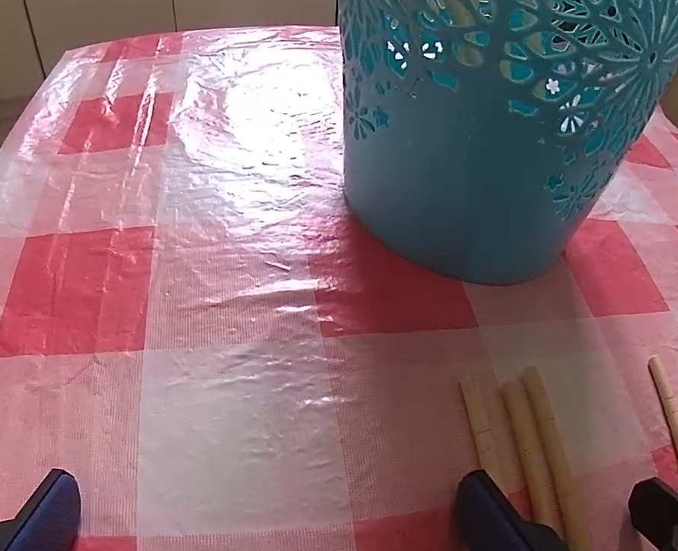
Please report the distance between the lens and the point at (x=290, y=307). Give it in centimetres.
~14.9 centimetres.
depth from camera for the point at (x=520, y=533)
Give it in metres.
~0.079 metres.
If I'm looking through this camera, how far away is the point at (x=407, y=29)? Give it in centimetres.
~11.1 centimetres.
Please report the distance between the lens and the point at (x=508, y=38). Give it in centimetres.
~9.7 centimetres.
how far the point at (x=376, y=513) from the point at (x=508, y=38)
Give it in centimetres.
~12.3 centimetres.
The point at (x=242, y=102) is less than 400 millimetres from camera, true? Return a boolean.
True
